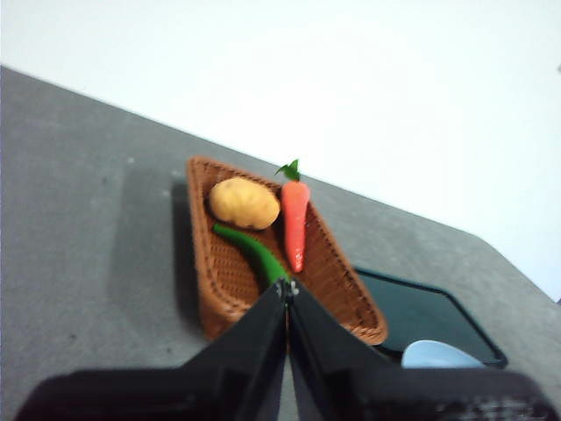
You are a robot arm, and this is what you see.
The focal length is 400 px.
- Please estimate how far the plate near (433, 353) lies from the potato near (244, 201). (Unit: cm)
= 29.7
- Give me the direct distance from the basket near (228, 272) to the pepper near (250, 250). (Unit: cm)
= 4.0
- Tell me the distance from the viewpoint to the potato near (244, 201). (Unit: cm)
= 49.6
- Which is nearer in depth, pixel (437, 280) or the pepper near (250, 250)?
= pepper near (250, 250)
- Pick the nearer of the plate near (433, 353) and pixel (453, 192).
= plate near (433, 353)
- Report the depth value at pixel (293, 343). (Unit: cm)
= 10.7
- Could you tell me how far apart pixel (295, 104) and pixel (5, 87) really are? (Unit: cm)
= 48.8
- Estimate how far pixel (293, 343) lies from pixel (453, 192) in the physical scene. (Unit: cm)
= 106.2
